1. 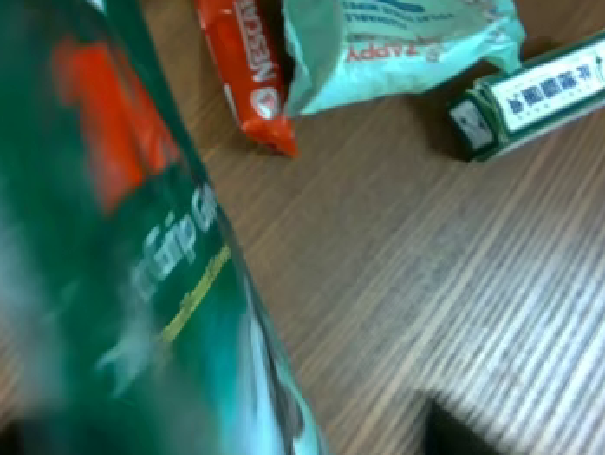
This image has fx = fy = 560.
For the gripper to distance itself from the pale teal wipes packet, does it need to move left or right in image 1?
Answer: left
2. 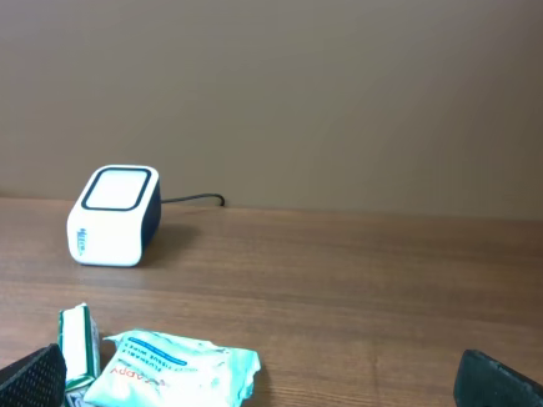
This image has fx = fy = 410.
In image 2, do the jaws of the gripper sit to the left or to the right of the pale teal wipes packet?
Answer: right
